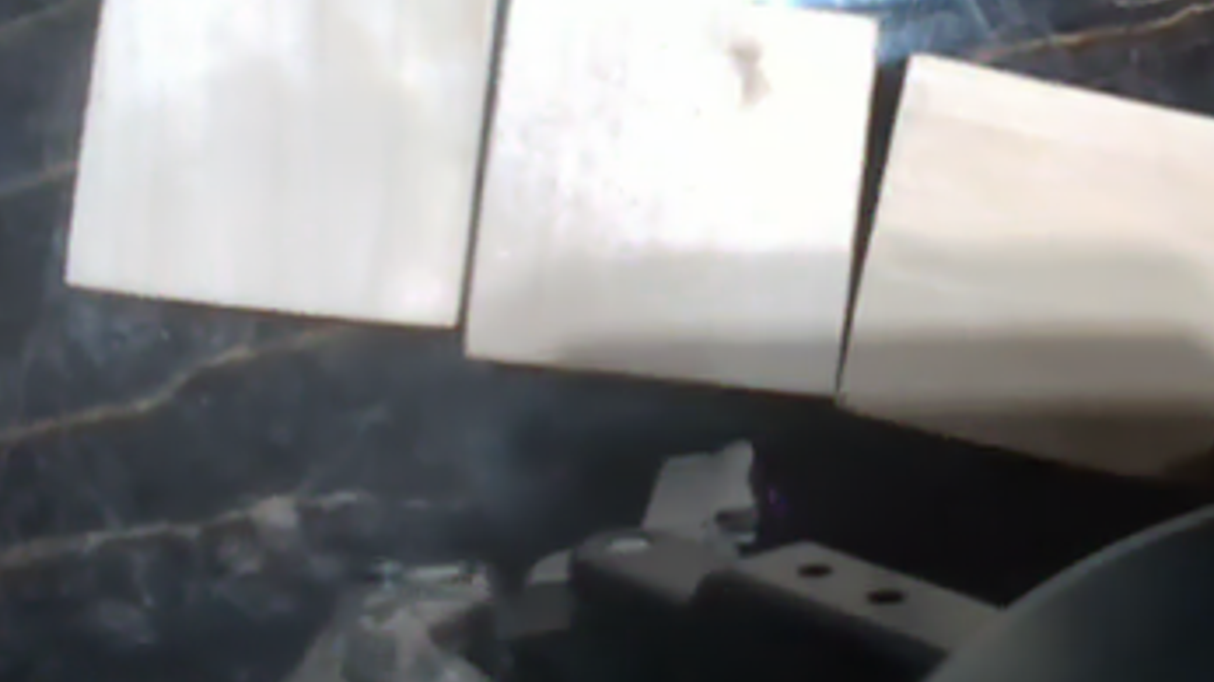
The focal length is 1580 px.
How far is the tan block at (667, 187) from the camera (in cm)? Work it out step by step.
Physical size ≈ 4.7 cm
Opposite edges: (488, 166), (853, 209)
Size in pixels = √((853 − 488)² + (209 − 166)²) = 368 px
Depth = focal length × physical size ÷ size in pixels = 1580 × 4.7 ÷ 368 = 20.2 cm
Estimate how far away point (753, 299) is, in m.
0.204
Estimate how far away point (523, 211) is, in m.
0.202
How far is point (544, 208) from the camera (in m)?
0.202
